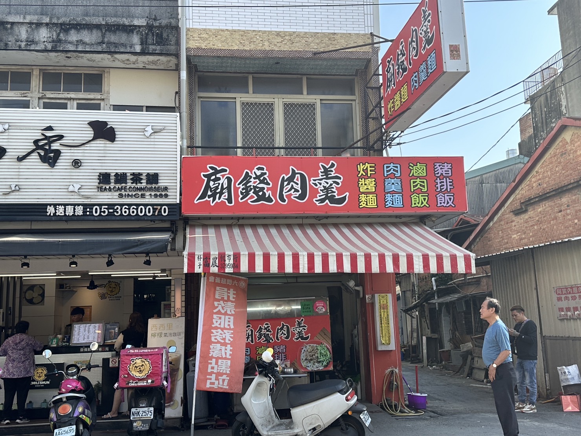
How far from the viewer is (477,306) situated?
17.7 metres

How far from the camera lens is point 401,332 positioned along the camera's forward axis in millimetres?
24453

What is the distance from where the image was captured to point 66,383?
7.00m

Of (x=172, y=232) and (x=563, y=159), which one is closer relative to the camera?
(x=172, y=232)

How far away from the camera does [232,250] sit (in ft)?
27.9

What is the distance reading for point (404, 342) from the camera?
2372 cm

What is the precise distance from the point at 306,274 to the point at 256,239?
2.67 m

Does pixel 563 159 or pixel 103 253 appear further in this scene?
pixel 563 159

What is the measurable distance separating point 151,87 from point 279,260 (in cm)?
550

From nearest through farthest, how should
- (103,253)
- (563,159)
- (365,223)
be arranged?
(103,253) < (365,223) < (563,159)

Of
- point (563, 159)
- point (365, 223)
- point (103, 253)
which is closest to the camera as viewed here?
point (103, 253)

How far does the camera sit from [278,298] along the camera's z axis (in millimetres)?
10609

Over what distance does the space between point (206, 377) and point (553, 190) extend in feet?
31.8

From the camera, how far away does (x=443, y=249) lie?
356 inches

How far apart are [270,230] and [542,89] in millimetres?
17342

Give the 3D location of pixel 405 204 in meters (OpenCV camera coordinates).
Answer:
(2.22, -0.26, 10.01)

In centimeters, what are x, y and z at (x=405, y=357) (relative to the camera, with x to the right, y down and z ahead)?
(487, 586, 2181)

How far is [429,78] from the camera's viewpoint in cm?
857

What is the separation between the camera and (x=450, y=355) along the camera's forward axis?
17.8 metres

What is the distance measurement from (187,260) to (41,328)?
712 centimetres

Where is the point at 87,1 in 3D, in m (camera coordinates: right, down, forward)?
(-4.45, -4.74, 11.34)

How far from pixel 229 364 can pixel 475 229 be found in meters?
10.7

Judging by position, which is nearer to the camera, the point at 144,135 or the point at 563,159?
the point at 144,135
